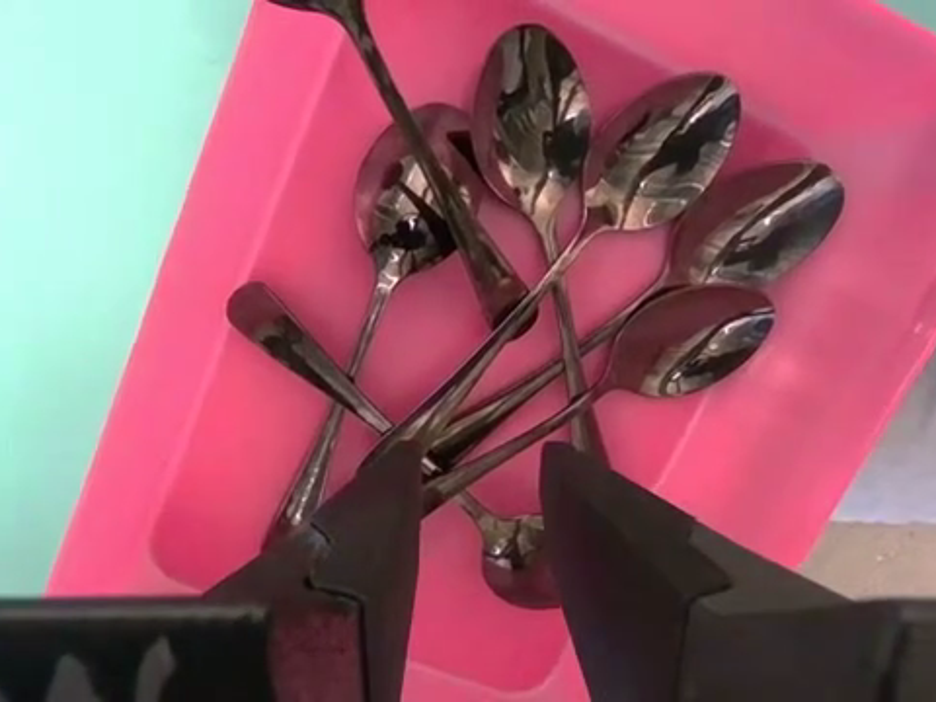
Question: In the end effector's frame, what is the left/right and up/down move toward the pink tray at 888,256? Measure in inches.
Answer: The gripper should go 4.9 in right and 0.8 in up.

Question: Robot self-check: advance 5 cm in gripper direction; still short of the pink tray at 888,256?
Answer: Yep.

